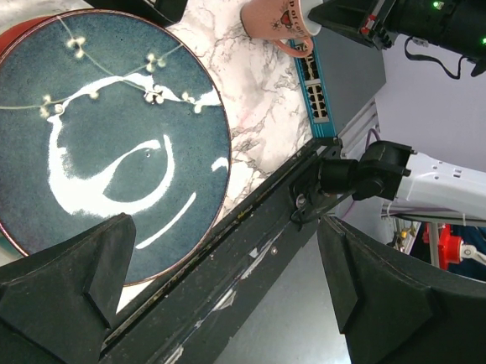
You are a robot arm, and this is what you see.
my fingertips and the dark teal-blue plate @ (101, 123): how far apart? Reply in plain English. Measured at the fingertips, my distance to the dark teal-blue plate is 16.2 cm.
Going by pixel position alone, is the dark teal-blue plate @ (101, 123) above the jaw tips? Yes.
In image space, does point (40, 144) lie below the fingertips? No.
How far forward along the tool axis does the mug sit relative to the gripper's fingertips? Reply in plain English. The forward offset of the mug from the gripper's fingertips along the approach axis is 32.5 cm.
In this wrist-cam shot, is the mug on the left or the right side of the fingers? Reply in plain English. In this image, the mug sits on the gripper's right.
